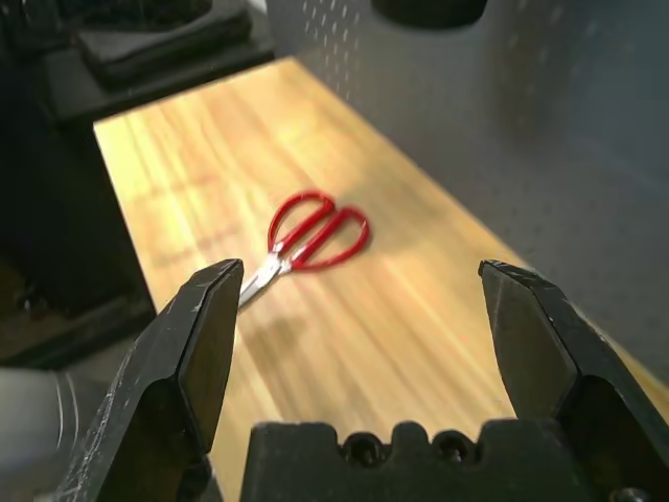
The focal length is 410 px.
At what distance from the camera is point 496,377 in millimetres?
290

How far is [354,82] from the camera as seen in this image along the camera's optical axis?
0.474 meters

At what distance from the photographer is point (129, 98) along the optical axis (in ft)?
2.555

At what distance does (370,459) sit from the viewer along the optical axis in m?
0.060

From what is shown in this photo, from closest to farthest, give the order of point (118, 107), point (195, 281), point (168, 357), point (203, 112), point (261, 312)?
point (168, 357) < point (195, 281) < point (261, 312) < point (203, 112) < point (118, 107)

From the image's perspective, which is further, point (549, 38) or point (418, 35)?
point (418, 35)

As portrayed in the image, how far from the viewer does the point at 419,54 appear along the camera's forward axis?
358mm

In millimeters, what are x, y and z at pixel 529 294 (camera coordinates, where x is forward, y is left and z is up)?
(99, -47, -11)

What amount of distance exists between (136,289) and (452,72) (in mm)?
977

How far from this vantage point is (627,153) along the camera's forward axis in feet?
0.777

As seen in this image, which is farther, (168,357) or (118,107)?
(118,107)

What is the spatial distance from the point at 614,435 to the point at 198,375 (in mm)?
79

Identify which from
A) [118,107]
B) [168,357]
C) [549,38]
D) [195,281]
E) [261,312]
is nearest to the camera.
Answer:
[168,357]

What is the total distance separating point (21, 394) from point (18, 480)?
0.062 m

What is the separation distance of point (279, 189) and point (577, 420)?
376 mm

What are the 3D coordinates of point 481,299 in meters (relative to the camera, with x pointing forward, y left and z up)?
(0.330, -0.120, -0.040)

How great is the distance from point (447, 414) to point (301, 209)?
0.228m

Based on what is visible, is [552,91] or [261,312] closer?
[552,91]

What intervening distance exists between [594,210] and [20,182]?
0.881 metres

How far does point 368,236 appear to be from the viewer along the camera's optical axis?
382 mm

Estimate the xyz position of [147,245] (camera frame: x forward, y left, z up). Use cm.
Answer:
(39.2, 17.4, 0.4)

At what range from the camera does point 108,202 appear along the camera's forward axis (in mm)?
866

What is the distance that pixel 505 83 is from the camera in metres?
0.291
